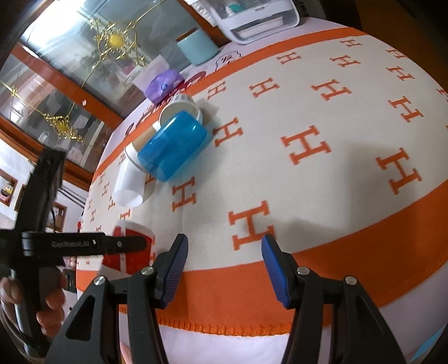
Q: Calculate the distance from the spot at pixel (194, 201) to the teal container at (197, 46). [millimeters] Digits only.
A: 525
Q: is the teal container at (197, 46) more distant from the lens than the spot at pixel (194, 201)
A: yes
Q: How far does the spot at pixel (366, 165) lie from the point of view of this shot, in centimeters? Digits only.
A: 12.4
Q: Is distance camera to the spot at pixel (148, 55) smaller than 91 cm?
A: yes
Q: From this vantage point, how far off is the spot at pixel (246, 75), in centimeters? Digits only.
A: 28.8
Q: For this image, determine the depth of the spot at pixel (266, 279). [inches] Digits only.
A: 5.4
